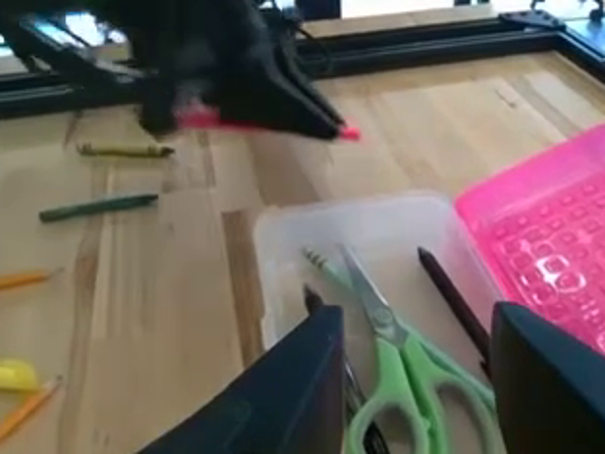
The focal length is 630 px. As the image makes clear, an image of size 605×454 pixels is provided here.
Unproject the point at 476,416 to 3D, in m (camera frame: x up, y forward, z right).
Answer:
(-0.096, 0.311, 0.089)

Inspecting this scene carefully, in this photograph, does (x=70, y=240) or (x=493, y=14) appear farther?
(x=493, y=14)

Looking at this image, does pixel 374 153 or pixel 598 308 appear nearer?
pixel 598 308

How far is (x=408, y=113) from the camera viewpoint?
23.66 inches

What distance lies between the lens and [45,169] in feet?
1.83

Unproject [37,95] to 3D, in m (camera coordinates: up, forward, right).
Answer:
(0.130, 0.641, -0.260)

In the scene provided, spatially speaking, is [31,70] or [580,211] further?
[31,70]

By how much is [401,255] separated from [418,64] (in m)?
0.34

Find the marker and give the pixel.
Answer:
[350, 132]

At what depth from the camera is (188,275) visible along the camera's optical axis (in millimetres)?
430

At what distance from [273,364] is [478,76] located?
63.7 centimetres

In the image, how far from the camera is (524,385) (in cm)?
8.3

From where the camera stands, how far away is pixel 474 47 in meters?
0.69

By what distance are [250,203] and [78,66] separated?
26.5 cm

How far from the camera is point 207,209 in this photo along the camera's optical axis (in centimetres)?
49.2

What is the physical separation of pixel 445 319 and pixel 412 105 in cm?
30.0

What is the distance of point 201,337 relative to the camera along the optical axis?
38.4 centimetres

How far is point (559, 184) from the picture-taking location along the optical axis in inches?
16.84

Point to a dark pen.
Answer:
[455,306]
